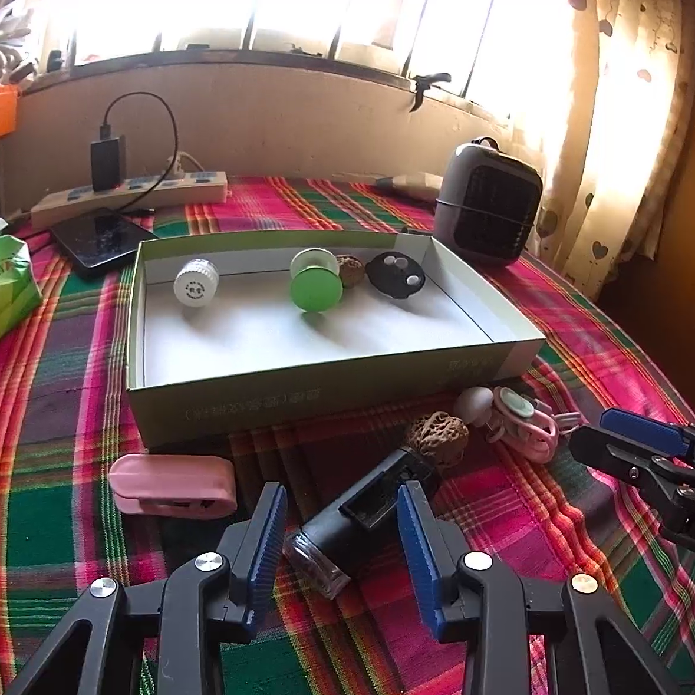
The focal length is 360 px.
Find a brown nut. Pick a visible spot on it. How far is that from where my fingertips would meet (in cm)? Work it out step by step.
Where the fingertips would meet: pixel (341, 494), depth: about 13.1 cm
Brown nut: pixel (438, 436), depth: about 15.0 cm
Ahead = object depth - fingertip depth = 15.0 - 13.1 = 1.9 cm
Right of the fingertips: about 4.1 cm
Down from the fingertips: about -1.9 cm
Straight-line distance = sqrt(ahead^2 + right^2 + down^2) = sqrt(1.9^2 + 4.1^2 + (-1.9)^2) = 4.9 cm
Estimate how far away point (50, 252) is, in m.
0.244
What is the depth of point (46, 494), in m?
0.114
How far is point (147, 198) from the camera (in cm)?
32.5
